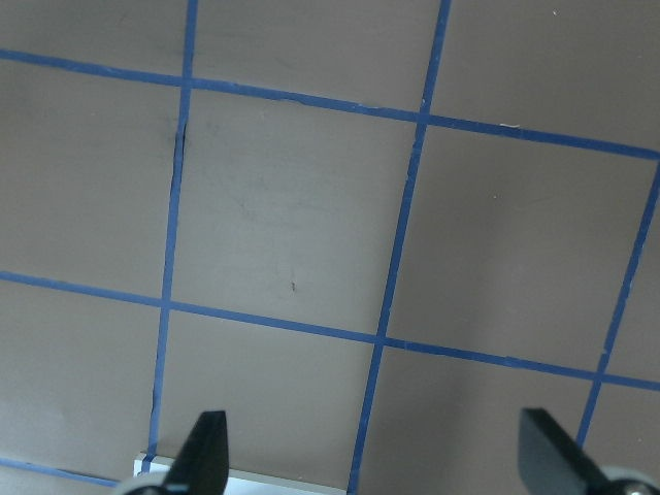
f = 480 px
### Estimate the camera's range to pixel [146, 189]. Round it.
50 cm

### Estimate the camera's range to pixel [497, 368]. Round it.
52 cm

### Estimate the camera's range to pixel [462, 22]. Round it.
45 cm

### Estimate the camera's range to pixel [137, 207]. Round it.
51 cm

